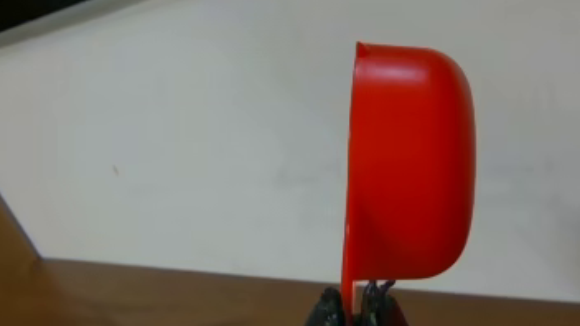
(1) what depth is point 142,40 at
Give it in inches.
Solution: About 23.2 in.
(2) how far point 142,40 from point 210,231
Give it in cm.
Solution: roughly 25.2 cm
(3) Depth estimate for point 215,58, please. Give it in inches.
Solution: I'd estimate 21.5 in.
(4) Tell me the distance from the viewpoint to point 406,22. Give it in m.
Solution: About 0.419 m from the camera.
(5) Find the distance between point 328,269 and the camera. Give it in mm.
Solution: Its depth is about 615 mm.
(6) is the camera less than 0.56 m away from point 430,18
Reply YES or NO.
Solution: YES
